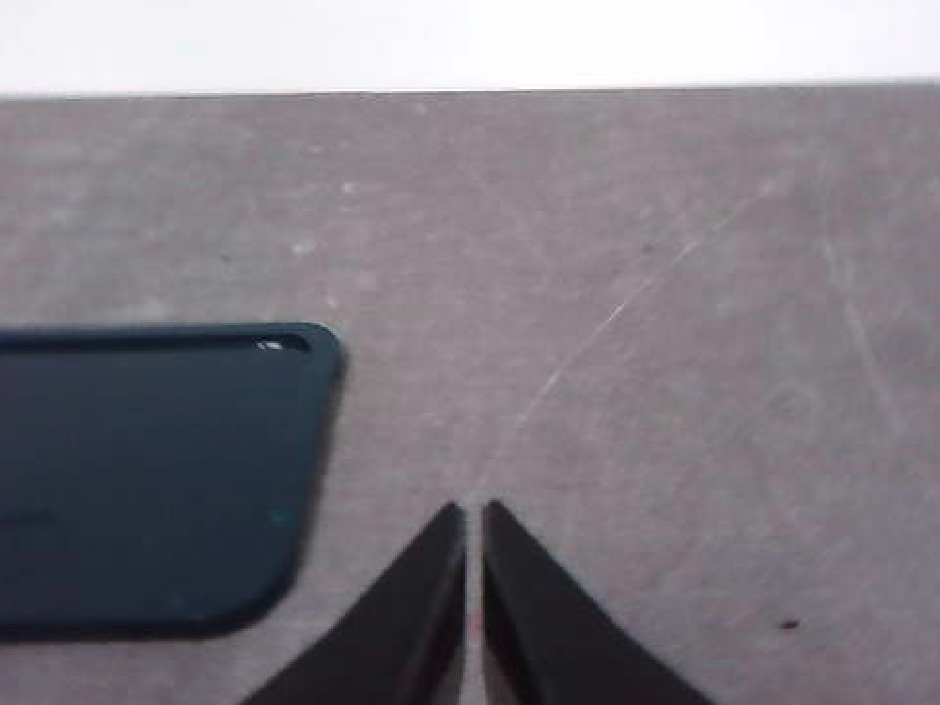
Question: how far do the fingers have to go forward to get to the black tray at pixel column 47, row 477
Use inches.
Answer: Roughly 6.7 in.

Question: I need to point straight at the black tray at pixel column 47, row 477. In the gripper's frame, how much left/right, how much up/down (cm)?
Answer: Left 15.2 cm; down 9.6 cm.

